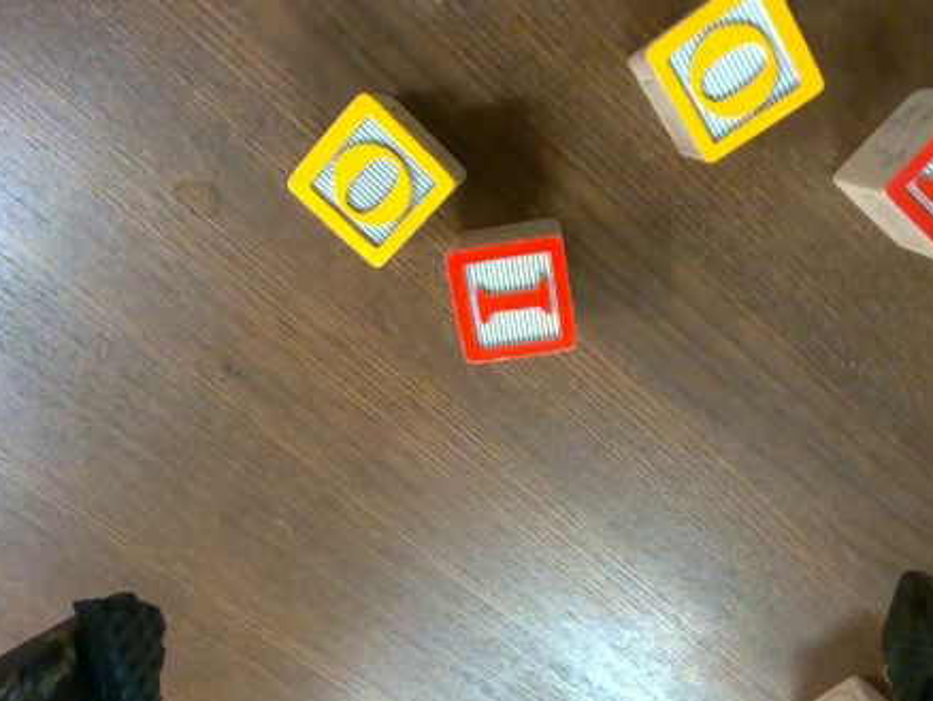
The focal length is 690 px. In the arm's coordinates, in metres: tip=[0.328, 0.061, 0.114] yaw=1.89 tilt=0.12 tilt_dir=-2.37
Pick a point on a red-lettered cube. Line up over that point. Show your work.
Red-lettered cube: pixel (508, 258)
Spot straight below the gripper: (521, 357)
Offset right in the picture ~ -0.003 m
Offset up in the picture ~ 0.035 m
Picture right, in the arm's axes = (cos(yaw), sin(yaw)) = (cos(1.89), sin(1.89)) = (-0.314, 0.949)
Picture up, in the arm's axes = (-sin(yaw), cos(yaw)) = (-0.949, -0.314)
Move = offset right * picture right + offset up * picture up = -0.003 * (-0.314, 0.949) + 0.035 * (-0.949, -0.314) = (-0.032, -0.014) m
Target = tip + move = (0.328, 0.061) + (-0.032, -0.014) = (0.296, 0.047) m
Length of the move = sqrt((-0.032)**2 + (-0.014)**2) = 0.035 m
Already lined up (within 0.02 m)? 0.035 >= 0.02, so no
